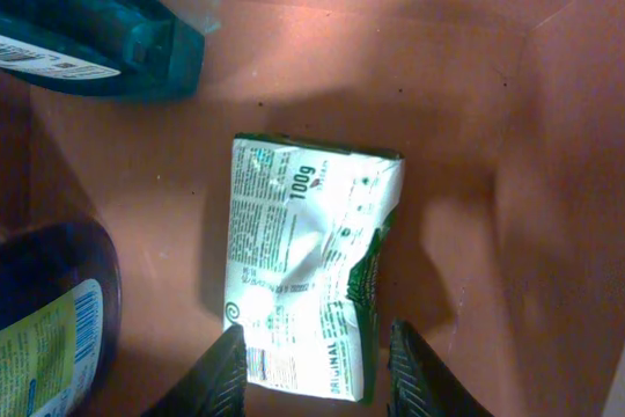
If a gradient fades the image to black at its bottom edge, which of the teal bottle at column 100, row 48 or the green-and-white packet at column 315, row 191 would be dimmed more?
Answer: the green-and-white packet
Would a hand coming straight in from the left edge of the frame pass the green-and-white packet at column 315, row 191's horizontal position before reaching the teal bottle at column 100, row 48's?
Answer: no
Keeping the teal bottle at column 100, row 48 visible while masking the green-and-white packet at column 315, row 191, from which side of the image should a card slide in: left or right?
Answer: right
